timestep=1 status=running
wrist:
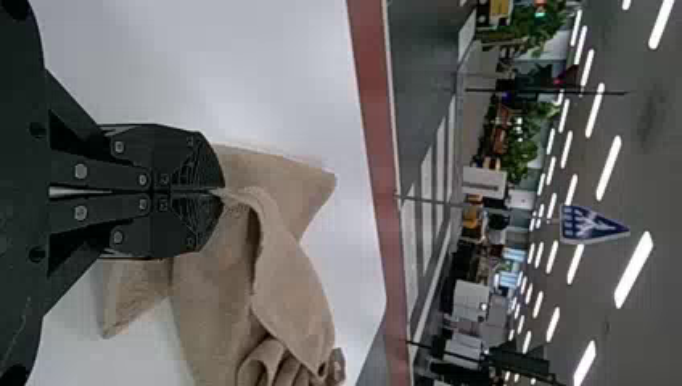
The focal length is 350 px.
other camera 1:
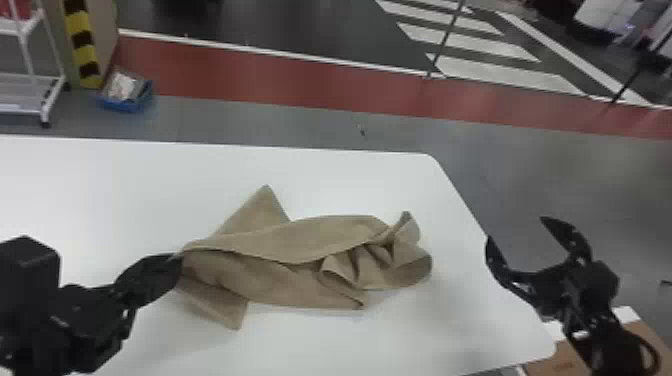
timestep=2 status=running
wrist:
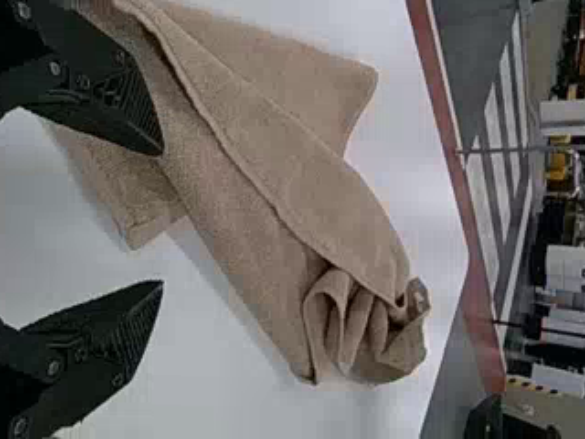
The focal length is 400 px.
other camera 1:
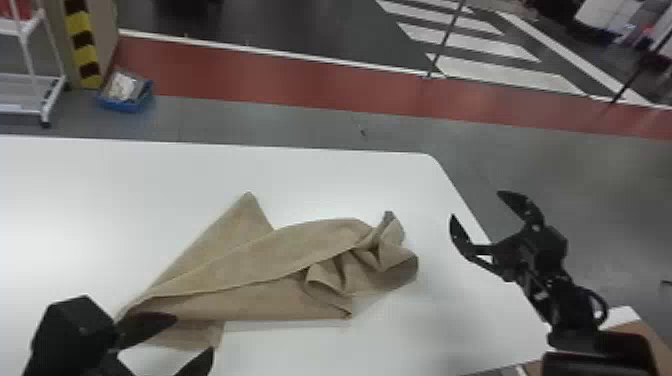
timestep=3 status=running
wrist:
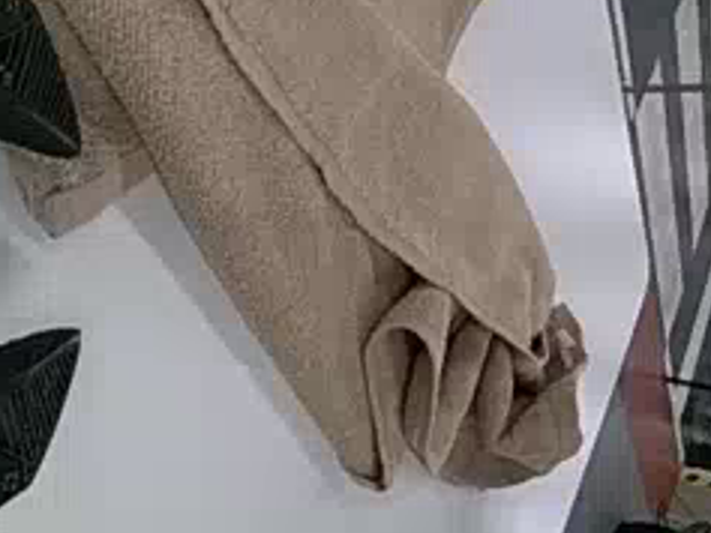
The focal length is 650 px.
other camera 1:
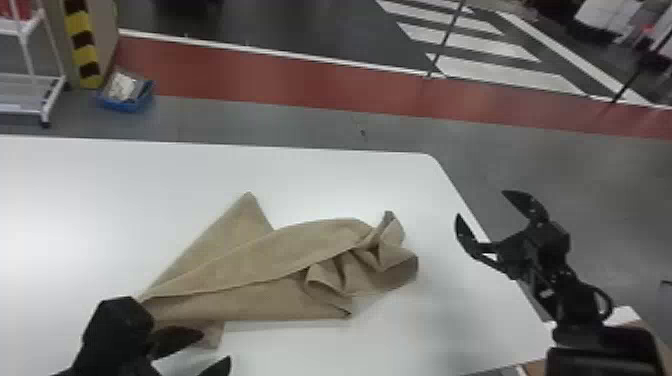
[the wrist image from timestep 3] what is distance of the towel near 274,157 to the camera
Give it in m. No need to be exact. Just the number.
0.3

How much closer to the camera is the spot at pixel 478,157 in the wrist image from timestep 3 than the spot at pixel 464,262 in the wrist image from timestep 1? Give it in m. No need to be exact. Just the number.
8.3

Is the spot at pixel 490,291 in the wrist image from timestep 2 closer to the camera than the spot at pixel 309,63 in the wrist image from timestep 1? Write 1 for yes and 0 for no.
0

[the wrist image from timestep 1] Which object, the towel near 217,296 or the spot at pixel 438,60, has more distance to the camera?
spot at pixel 438,60

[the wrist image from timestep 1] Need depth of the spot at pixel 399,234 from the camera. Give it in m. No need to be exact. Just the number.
4.2

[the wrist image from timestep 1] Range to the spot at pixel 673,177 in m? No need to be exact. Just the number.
3.8

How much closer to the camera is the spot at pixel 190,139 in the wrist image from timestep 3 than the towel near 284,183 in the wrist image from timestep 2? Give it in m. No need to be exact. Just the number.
0.1

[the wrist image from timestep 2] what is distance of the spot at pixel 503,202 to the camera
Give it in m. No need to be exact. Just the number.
5.2

